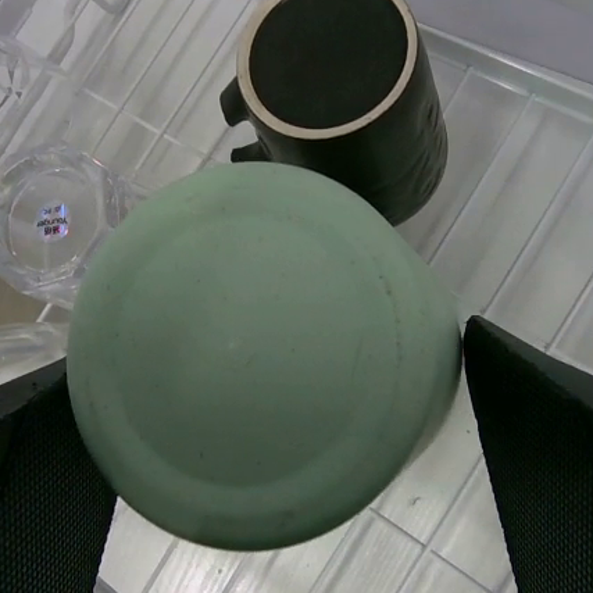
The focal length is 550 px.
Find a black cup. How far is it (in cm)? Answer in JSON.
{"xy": [335, 89], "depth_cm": 15.1}
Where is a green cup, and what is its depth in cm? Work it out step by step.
Pixel: (264, 342)
Edges: (121, 494), (383, 219)
Size in pixels = sqrt((383 - 121)^2 + (494 - 219)^2) = 380 px
True size: about 6.3 cm
Distance from the camera = focal length * true size / size in pixels = 550 * 6.3 / 380 = 9.1 cm
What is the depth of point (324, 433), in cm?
8.4
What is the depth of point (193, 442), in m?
0.086
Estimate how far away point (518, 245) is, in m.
0.245
